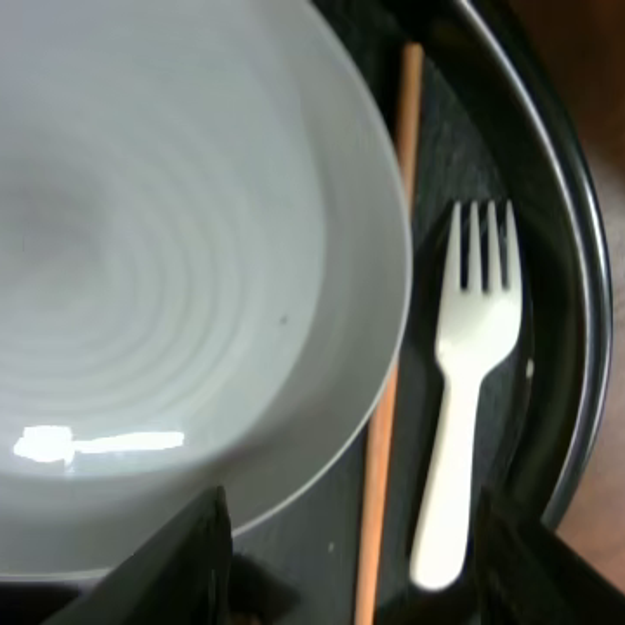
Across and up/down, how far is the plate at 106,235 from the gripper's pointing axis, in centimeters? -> 6.4 left, 2.6 up
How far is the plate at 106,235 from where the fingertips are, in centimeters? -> 9.8
